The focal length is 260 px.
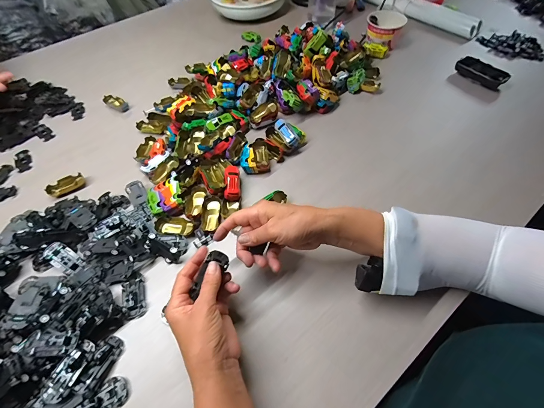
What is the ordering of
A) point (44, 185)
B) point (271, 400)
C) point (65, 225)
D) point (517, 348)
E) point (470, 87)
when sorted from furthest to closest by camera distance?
1. point (470, 87)
2. point (44, 185)
3. point (65, 225)
4. point (271, 400)
5. point (517, 348)

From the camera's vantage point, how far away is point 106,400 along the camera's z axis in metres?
0.32

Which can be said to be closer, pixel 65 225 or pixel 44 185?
pixel 65 225

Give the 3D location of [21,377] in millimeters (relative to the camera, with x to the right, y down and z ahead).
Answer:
(-295, 205, 311)

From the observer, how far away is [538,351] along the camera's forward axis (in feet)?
0.64

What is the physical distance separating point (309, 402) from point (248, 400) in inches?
3.25

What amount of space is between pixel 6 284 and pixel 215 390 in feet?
1.26

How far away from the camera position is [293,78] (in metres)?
0.58

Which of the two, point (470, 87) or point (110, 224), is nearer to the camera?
point (110, 224)

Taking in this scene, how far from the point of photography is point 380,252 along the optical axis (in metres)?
0.33

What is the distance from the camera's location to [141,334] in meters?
0.36

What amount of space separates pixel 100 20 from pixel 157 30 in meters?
1.36

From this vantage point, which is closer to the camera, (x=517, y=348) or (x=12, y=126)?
(x=517, y=348)

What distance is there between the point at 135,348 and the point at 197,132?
15.76 inches

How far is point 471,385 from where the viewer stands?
0.20 m

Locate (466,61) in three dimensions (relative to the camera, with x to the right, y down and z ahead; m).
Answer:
(0.435, -0.320, 0.591)

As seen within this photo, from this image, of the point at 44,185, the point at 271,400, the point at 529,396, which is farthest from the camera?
the point at 44,185

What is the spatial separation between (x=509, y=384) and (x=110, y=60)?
97.6 centimetres

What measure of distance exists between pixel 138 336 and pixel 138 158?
0.33 meters

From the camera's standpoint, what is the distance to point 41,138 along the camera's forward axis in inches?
23.19

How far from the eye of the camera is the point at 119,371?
33.6cm

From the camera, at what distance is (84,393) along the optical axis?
316 mm

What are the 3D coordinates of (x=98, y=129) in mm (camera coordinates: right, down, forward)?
(-398, -170, 603)
